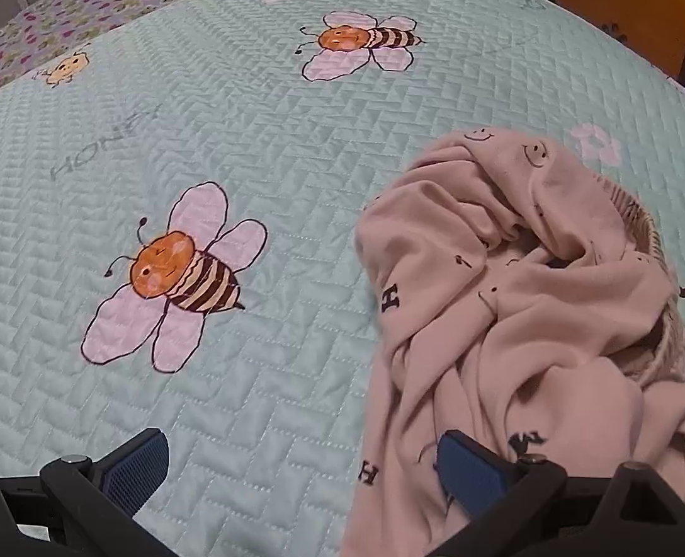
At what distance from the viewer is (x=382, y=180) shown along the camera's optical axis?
0.324 m

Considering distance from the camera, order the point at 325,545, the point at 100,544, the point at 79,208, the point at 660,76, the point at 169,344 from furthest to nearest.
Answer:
the point at 660,76 > the point at 79,208 > the point at 169,344 > the point at 325,545 > the point at 100,544

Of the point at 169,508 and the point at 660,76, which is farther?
the point at 660,76

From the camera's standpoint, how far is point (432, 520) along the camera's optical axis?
173mm

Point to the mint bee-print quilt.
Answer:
(245,133)

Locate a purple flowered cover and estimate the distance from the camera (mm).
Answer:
[56,26], 750 mm

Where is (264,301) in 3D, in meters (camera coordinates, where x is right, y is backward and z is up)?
(-0.045, -0.267, -0.013)

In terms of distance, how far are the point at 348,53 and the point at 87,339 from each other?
1.244ft

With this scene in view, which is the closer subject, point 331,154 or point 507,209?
point 507,209

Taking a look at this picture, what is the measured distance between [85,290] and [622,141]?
44.4 cm

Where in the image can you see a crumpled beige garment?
(529,322)

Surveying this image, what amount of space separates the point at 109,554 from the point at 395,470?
146 millimetres

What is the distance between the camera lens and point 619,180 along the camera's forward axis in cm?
31.5

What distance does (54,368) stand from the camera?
9.73 inches

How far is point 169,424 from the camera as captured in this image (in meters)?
0.221

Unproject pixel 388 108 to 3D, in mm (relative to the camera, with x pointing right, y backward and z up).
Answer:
(41, -383, 146)

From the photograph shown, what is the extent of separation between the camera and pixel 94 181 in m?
0.363

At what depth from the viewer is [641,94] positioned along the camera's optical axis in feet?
1.285

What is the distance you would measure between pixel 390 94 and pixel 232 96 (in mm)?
150

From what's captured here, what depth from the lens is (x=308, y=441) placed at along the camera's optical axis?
0.697 feet
